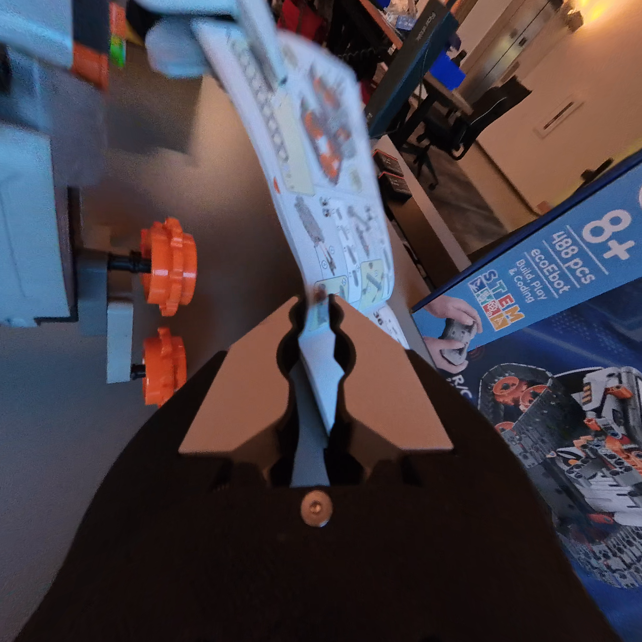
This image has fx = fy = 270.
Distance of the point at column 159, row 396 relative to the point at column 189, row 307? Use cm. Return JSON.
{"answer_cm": 6.8}

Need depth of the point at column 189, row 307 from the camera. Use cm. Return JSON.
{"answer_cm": 16.9}

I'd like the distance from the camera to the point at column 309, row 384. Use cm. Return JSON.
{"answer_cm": 18.7}

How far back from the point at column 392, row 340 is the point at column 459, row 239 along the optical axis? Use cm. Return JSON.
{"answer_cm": 251.9}

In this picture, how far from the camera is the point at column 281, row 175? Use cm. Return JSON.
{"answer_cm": 14.5}

